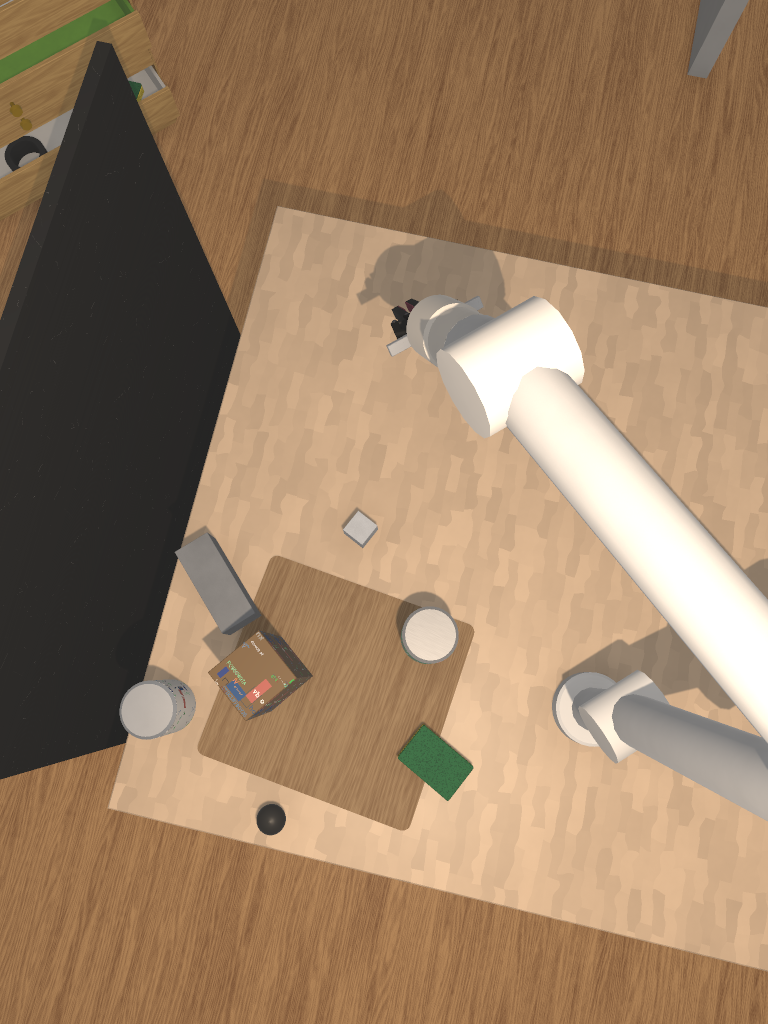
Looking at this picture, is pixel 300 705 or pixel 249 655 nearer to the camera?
pixel 249 655

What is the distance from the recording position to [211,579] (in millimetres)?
1090

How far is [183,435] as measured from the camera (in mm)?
1630

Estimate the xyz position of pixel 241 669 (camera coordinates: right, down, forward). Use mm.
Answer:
(-167, 185, 922)

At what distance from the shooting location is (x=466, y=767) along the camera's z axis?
42.20 inches

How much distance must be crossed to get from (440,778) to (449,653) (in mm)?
186

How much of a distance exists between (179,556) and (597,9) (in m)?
2.123

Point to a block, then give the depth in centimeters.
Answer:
(218,584), 108.9 centimeters

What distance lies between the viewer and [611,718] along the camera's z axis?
2.931 ft

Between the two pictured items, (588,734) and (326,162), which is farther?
(326,162)

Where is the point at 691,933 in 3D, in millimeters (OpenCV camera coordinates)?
(413, 566, 1056)

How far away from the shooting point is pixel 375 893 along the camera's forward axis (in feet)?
5.974

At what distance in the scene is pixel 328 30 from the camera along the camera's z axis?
2.268 m

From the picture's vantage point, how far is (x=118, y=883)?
182.8cm

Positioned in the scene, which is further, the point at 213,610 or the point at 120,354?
the point at 120,354

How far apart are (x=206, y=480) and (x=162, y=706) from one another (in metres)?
0.343

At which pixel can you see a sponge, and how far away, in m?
(435, 762), 1.073 m

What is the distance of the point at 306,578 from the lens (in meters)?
1.148

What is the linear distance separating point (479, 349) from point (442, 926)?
1641mm
